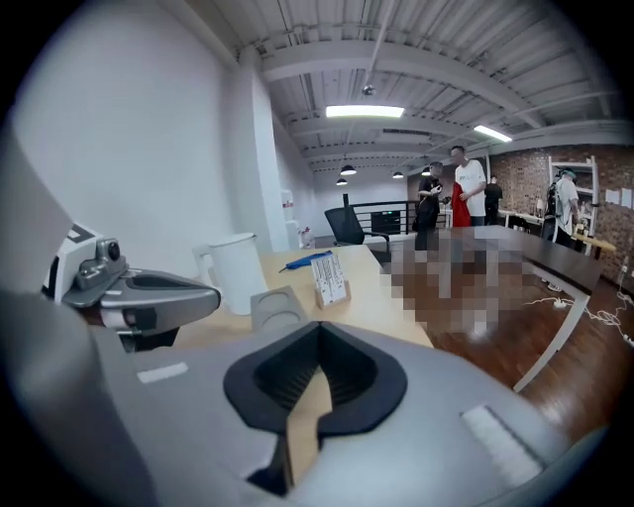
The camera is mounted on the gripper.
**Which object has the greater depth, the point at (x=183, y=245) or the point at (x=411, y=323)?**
point at (x=183, y=245)

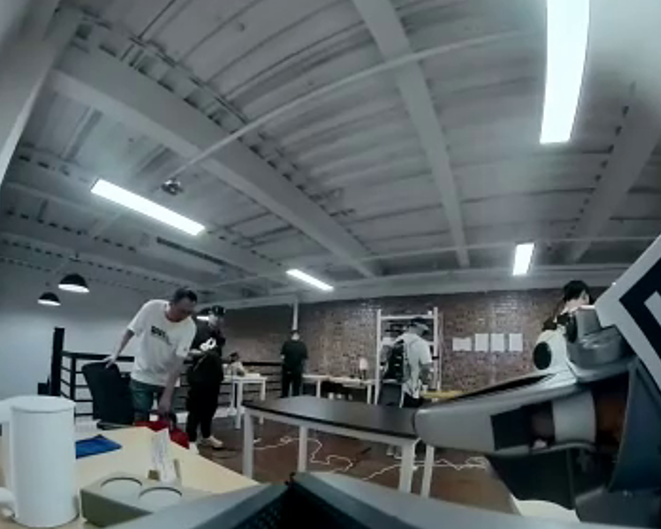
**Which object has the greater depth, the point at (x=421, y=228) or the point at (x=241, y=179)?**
point at (x=421, y=228)

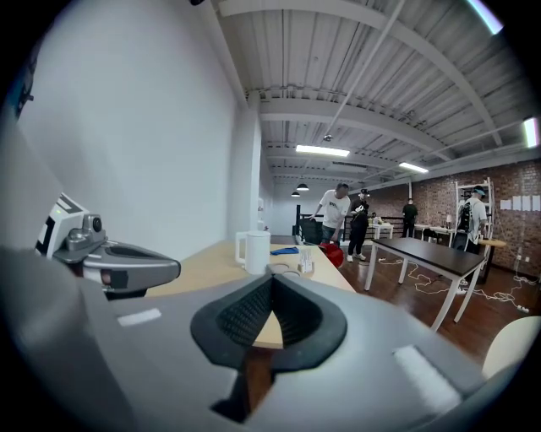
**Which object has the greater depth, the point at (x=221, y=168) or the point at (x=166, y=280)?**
point at (x=221, y=168)

